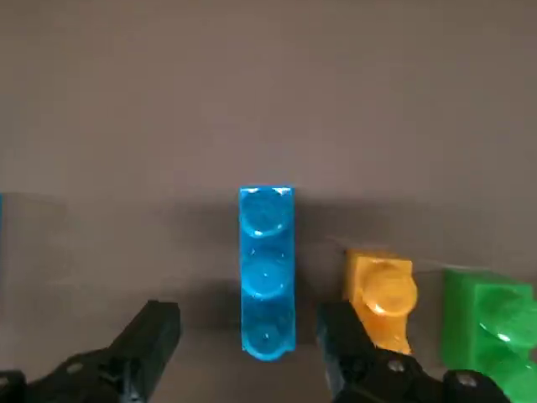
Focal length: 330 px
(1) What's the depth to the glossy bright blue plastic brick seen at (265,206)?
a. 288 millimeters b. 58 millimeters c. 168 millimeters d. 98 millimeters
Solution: c.
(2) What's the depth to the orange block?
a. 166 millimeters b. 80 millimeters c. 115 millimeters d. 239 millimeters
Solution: a.
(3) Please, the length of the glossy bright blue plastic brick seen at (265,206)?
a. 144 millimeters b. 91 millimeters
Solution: b.
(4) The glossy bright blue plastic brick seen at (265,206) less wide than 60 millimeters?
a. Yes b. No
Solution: a.
